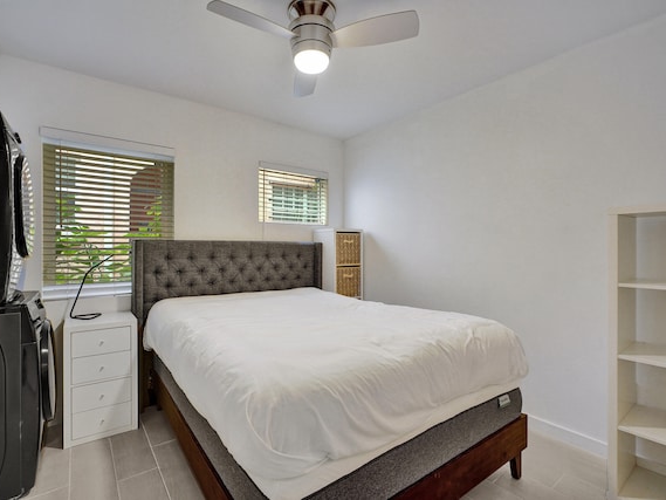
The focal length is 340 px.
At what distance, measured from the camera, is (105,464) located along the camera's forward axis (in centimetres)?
181

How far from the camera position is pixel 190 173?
2.79 m

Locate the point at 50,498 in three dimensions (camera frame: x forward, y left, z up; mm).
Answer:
(1554, 1320, -1158)

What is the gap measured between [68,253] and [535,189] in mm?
3192

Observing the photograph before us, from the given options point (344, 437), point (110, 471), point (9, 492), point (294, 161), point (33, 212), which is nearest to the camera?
point (344, 437)

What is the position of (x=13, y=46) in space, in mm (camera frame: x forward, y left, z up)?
(1983, 1917, 1221)

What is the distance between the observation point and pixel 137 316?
2.39 m

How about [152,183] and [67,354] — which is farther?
[152,183]

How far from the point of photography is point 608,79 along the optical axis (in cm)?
203

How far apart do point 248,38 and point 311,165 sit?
5.61 ft

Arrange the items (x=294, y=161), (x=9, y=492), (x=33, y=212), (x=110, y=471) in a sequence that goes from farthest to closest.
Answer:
(x=294, y=161) → (x=33, y=212) → (x=110, y=471) → (x=9, y=492)

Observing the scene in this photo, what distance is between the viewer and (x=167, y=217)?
2721 millimetres

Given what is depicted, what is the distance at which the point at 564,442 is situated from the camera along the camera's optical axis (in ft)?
7.23

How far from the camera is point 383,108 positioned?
9.82ft

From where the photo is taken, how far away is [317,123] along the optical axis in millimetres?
3336

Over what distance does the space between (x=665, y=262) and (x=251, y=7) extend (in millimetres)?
2474

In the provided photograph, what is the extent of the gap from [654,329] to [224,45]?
2859mm

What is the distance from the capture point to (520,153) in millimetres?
2402

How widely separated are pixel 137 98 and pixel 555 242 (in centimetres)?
311

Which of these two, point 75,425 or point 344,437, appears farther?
point 75,425

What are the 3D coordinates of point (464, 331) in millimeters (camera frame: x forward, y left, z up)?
(1589, -592, -372)

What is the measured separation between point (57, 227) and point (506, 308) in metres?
3.16

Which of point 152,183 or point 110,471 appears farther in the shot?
point 152,183
